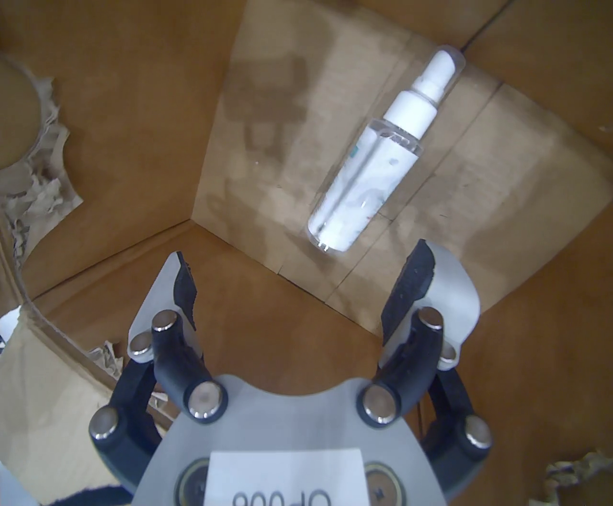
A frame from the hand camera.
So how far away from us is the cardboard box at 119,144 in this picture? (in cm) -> 13.7 cm
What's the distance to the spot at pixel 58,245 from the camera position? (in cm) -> 13.6 cm
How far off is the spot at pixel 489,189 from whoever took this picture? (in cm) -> 15.3 cm
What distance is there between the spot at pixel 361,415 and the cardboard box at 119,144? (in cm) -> 18.2 cm
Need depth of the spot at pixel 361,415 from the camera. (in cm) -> 5.5 cm
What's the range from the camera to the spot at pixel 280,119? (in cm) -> 18.1 cm
